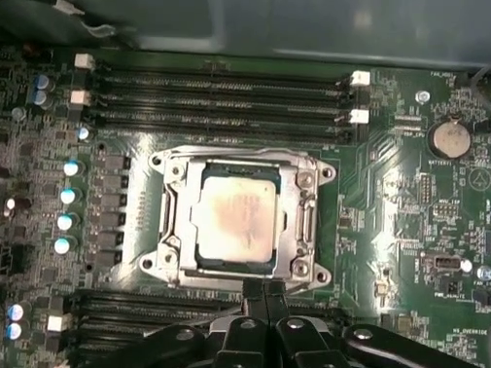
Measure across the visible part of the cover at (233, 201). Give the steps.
True span ≈ 7.6 cm
Opposite edges: (230, 290), (236, 148)
Apparent span = √((236 - 230)² + (290 - 148)²) = 142 px
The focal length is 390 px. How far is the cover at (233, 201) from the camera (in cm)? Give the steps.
Distance = focal length · true span / apparent span = 390 · 7.6 / 142 = 20.9 cm
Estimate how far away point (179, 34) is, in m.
0.21
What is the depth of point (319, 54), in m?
0.21
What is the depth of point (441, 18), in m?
0.16
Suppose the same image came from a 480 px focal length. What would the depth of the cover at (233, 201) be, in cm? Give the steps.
Distance = focal length · true span / apparent span = 480 · 7.6 / 142 = 25.7 cm
